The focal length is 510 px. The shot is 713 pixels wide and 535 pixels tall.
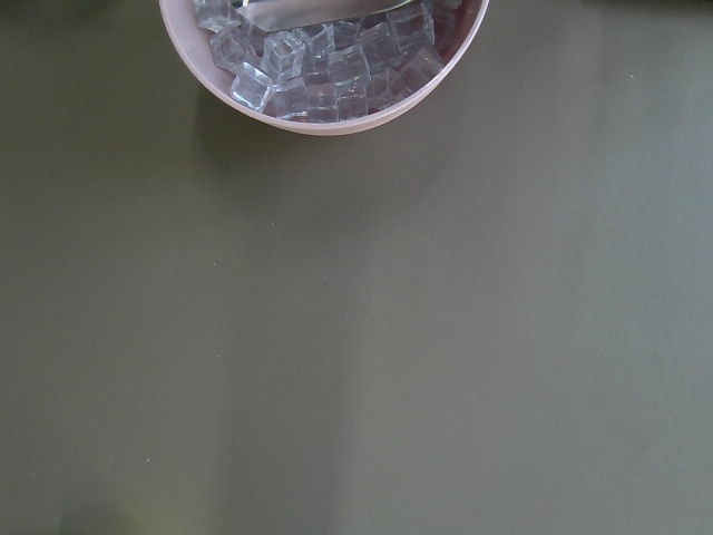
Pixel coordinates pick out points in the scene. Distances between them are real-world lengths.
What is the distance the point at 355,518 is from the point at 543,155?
0.298 meters

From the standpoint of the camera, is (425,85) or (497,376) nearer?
(425,85)

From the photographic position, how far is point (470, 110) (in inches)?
15.09

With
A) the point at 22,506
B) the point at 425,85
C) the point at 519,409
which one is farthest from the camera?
the point at 22,506

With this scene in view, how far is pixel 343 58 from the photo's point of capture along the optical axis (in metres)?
0.336

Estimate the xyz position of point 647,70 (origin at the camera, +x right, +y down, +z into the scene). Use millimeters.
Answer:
(211, -142, 375)

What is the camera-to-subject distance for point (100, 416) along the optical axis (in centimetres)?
39.3

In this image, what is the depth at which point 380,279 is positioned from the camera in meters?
0.382

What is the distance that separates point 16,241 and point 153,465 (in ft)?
0.677

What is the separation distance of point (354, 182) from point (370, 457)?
0.204m

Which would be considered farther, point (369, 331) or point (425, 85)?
point (369, 331)

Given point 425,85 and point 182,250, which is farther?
point 182,250

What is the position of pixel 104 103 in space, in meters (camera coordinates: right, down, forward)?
(-0.200, -0.129, 0.406)

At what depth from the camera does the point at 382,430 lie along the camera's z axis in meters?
0.376

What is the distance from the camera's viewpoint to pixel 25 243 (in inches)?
15.96

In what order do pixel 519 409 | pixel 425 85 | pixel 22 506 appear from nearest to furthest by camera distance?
pixel 425 85 → pixel 519 409 → pixel 22 506

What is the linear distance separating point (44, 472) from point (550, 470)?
0.380 metres

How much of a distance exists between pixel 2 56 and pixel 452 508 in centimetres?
49.7

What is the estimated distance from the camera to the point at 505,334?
1.224 ft

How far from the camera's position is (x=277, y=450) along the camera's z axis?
1.252ft

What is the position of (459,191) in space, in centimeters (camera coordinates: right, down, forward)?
(7.5, -5.5, 38.1)

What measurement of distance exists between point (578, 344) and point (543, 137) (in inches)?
6.01

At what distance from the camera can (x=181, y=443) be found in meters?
0.388
